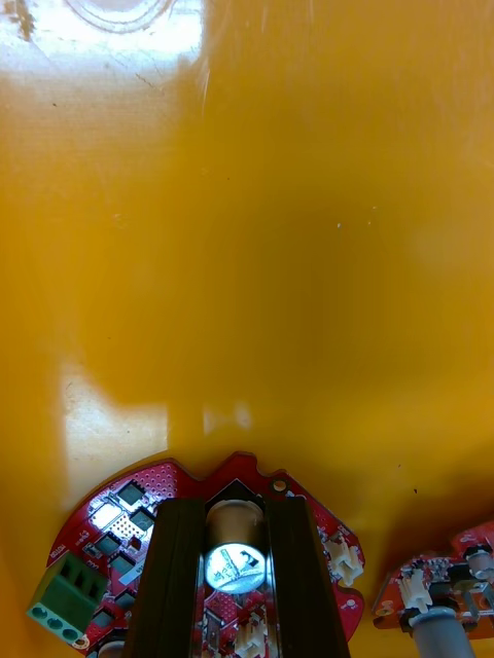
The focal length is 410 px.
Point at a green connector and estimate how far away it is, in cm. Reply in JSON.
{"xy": [67, 597], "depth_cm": 10.2}
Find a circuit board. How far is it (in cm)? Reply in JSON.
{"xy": [115, 531], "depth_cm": 10.9}
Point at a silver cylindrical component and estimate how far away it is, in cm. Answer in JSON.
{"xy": [436, 631], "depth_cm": 12.1}
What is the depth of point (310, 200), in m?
0.08
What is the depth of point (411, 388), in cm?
10.2
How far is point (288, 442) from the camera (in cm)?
10.5
